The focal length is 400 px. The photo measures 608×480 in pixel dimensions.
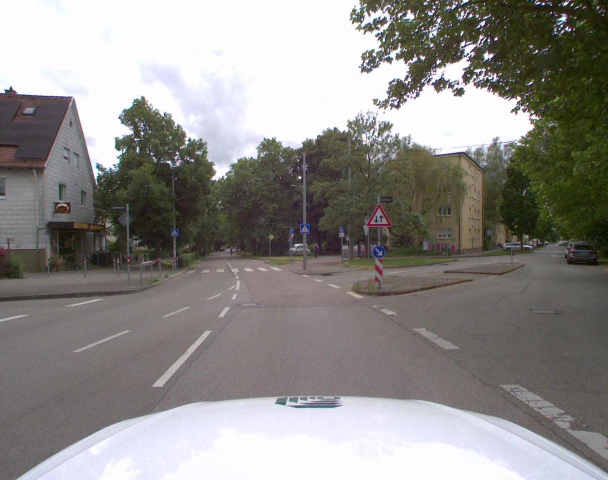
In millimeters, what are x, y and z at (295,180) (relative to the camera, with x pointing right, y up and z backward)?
(-1284, 8783, -60363)

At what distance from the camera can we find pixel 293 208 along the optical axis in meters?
61.1

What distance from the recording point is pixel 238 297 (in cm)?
1251

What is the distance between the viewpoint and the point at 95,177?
3037 cm

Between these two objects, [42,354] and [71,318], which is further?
[71,318]

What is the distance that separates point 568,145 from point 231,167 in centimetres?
5425

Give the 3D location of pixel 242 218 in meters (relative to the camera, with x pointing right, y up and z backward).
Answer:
(-10.02, 3.47, -65.33)

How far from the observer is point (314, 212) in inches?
2290

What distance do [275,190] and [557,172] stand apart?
4878 cm

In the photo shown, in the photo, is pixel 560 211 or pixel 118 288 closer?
pixel 118 288

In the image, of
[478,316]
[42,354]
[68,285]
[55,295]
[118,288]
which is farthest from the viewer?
[68,285]

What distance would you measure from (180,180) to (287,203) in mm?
42698

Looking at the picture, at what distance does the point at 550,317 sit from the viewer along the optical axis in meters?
8.10

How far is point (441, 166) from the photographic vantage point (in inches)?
1799

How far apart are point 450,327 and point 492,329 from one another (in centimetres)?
72

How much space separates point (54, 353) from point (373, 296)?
334 inches

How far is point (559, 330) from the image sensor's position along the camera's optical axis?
685cm

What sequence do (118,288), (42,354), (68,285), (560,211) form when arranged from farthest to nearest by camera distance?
(560,211)
(68,285)
(118,288)
(42,354)

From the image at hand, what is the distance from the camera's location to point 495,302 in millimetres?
10451

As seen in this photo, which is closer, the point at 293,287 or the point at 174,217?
the point at 293,287

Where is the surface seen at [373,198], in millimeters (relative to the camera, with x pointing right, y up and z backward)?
(5146, 3018, -29809)

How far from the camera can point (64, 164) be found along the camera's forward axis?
27.2 meters

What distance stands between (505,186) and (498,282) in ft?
165
